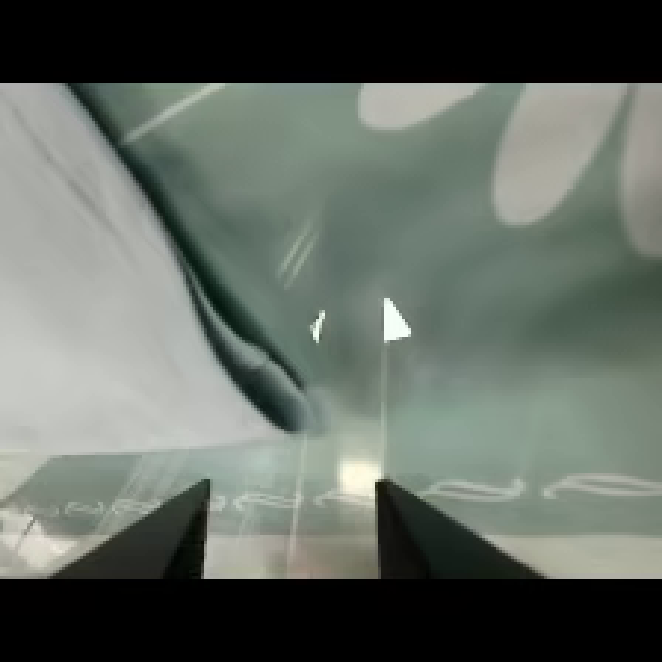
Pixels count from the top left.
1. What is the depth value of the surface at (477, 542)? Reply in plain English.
Roughly 14.9 cm.
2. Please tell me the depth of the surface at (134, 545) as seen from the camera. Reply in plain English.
Roughly 14.5 cm.
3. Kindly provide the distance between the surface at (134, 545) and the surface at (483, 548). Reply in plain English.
7.5 cm
